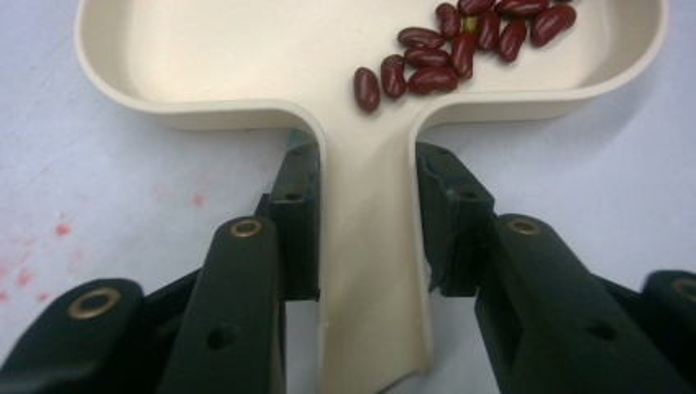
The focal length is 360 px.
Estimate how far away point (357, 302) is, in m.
0.093
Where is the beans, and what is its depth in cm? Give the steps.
Position in the image: (460, 41)
Edge pixels: (463, 32), (463, 79)
Apparent size = 79 - 32 = 47 px
Physical size: about 1.4 cm
Distance from the camera = focal length * physical size / apparent size = 360 * 1.4 / 47 = 10.7 cm
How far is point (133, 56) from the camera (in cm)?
10.9
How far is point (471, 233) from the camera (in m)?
0.063
